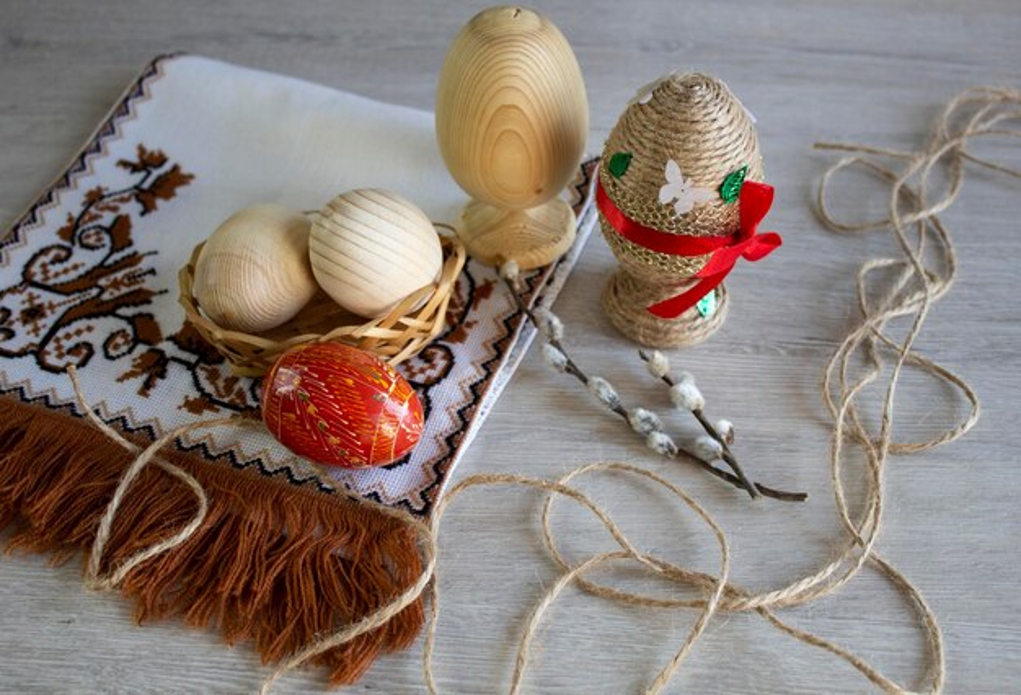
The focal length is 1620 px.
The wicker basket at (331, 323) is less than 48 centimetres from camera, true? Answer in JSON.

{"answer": false}

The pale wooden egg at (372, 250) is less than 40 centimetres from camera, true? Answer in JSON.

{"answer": false}

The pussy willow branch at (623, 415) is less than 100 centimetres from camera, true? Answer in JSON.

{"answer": true}

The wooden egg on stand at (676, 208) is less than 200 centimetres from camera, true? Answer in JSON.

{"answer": true}

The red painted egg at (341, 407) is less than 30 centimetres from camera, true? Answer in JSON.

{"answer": false}

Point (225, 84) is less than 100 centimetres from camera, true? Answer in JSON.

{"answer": true}

